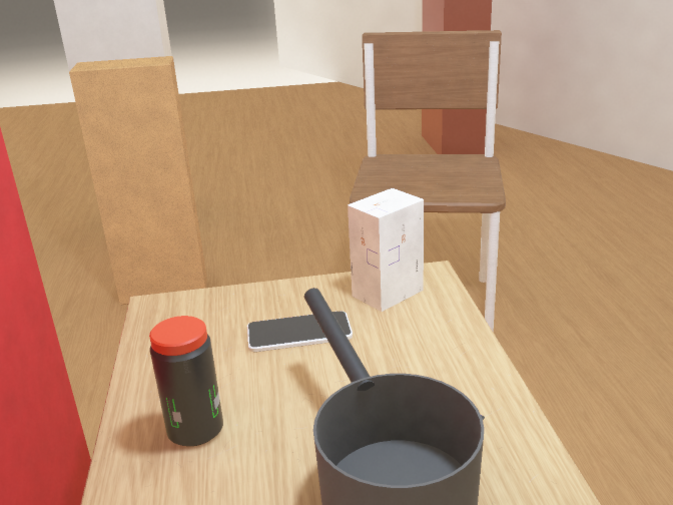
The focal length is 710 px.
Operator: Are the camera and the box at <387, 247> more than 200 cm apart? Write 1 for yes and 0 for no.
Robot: 0
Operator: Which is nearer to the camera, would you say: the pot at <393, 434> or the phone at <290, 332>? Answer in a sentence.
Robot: Of the pot at <393, 434> and the phone at <290, 332>, the camera is closer to the pot.
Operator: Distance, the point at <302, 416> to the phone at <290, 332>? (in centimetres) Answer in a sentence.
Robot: The distance of the point at <302, 416> from the phone at <290, 332> is about 18 cm.
